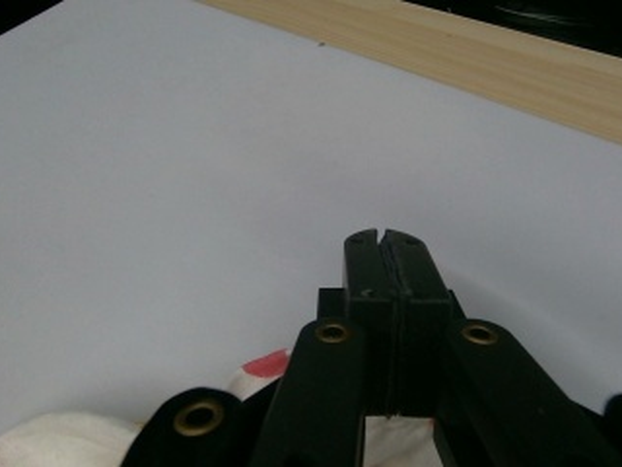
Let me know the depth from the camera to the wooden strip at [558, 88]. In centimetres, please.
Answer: 22.5
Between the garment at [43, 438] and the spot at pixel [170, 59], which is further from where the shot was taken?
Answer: spot at pixel [170, 59]
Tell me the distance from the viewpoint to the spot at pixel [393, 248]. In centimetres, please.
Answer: 9.5
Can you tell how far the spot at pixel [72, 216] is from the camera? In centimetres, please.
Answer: 19.1
